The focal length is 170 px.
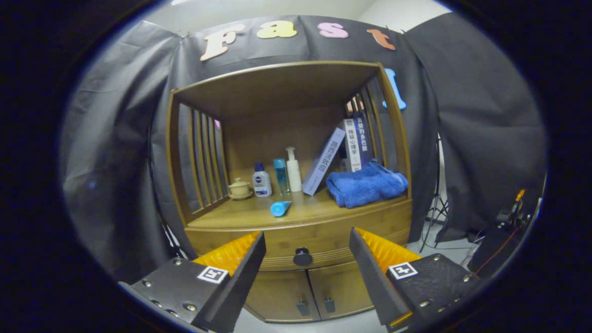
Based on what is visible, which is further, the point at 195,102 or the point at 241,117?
the point at 241,117

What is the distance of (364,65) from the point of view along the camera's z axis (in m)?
0.33

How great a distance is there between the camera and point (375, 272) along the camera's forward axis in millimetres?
71

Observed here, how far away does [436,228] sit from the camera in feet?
3.51

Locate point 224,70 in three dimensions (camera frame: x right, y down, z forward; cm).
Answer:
(-37.8, -55.9, 66.0)

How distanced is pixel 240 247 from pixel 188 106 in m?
0.51

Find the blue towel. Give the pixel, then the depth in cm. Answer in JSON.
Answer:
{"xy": [367, 185], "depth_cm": 33.6}

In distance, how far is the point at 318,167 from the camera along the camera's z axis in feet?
1.70

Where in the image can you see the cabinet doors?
[308,294]

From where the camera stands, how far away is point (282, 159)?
1.973 ft

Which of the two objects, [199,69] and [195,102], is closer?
[195,102]

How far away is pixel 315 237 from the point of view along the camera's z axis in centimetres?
30.7

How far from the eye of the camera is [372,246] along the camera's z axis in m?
0.10

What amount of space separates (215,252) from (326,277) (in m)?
0.35

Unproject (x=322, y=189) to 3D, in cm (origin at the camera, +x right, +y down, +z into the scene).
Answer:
(9.5, 9.3, 57.7)

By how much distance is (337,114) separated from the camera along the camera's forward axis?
2.216ft

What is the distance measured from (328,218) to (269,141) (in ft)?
1.51

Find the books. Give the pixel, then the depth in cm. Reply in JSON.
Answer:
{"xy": [351, 144], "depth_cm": 51.2}

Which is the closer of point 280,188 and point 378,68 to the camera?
point 378,68

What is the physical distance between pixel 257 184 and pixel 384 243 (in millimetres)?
527
